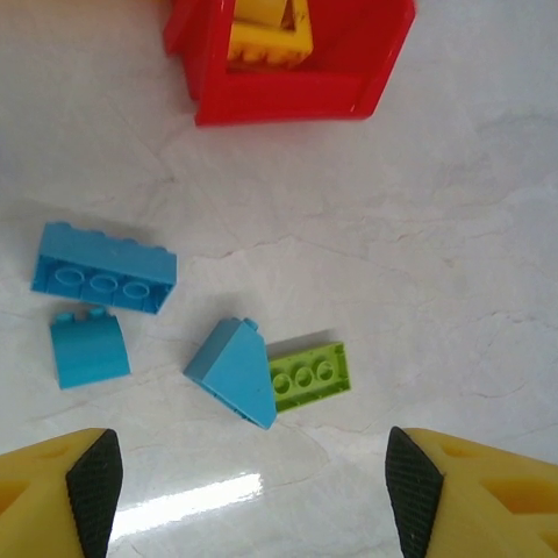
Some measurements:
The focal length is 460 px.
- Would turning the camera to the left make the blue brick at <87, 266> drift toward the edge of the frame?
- No
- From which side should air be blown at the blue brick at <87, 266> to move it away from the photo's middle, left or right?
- Right
